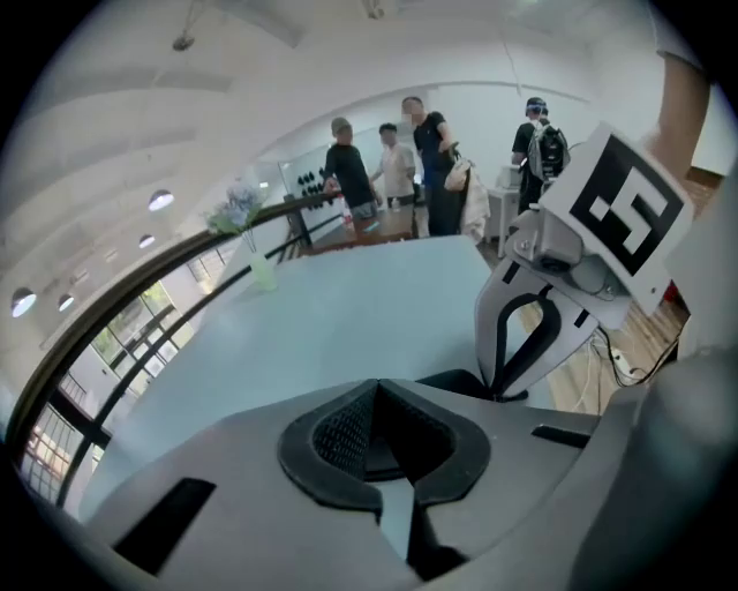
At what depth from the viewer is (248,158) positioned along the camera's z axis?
2124 millimetres

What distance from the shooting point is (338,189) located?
142.4 centimetres

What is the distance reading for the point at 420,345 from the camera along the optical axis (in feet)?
0.727

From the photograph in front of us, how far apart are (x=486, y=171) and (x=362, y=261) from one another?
2407 millimetres

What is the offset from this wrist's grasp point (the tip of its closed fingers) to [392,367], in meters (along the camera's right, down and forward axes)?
(0.015, 0.038, 0.093)

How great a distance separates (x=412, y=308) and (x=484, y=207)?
0.953m

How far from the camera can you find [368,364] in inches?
8.50

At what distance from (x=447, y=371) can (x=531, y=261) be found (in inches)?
5.44

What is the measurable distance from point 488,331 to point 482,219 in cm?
106.9

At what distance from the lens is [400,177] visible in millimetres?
1729

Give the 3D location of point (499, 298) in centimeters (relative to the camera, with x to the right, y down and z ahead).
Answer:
(9.3, 0.4, 11.3)

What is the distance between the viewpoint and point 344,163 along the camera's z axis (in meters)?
1.349

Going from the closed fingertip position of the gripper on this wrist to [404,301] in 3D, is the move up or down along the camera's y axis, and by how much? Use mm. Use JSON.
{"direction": "up", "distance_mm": 38}

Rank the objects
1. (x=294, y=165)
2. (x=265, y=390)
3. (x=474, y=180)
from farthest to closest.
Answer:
(x=294, y=165) → (x=474, y=180) → (x=265, y=390)

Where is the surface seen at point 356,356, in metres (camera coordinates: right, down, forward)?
(-0.023, 0.086, 0.231)

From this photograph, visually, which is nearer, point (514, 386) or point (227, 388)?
point (514, 386)

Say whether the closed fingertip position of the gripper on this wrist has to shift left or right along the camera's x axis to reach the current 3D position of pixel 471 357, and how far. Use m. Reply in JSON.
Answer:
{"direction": "right", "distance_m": 0.108}

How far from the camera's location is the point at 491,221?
1874 millimetres

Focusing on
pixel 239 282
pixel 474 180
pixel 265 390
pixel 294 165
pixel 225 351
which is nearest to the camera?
pixel 265 390

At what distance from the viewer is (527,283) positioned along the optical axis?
0.099m

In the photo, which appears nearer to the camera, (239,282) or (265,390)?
(265,390)

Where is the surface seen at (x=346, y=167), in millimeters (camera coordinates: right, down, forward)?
(-249, -1144, 1379)

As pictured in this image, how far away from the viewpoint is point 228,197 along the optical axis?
0.299 m

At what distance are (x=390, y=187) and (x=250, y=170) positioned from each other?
287.5cm

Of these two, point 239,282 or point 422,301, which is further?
point 239,282

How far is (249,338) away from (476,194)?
114.3 centimetres

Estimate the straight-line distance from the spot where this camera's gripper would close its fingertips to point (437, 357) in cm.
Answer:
11.7
